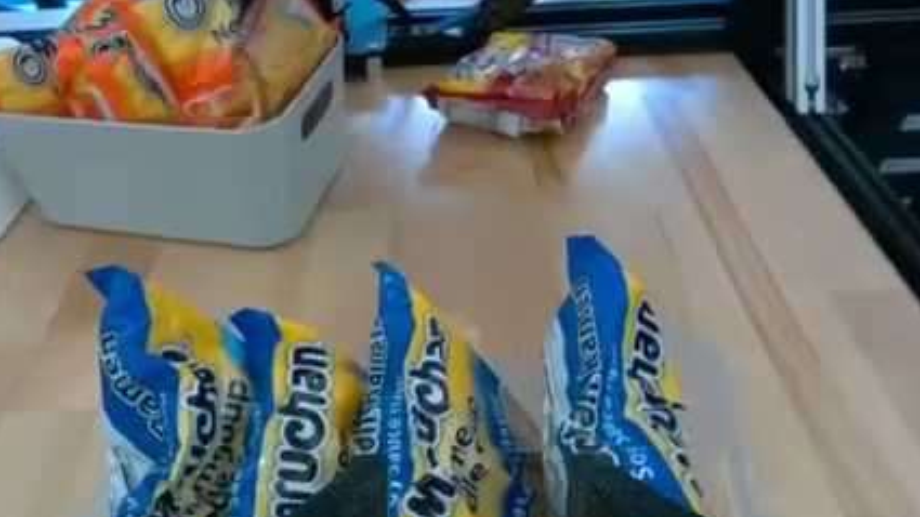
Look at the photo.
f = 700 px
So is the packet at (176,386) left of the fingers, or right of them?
For the packet at (176,386), it's left.

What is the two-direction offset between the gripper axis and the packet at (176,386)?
Move the gripper 7.8 centimeters left and 2.2 centimeters down.

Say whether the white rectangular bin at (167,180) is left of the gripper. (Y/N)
Y.

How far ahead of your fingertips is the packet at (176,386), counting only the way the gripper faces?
About 9.1 centimeters, forward only.

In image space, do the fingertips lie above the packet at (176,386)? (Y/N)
N.

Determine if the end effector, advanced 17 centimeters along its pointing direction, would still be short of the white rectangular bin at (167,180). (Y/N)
Y.

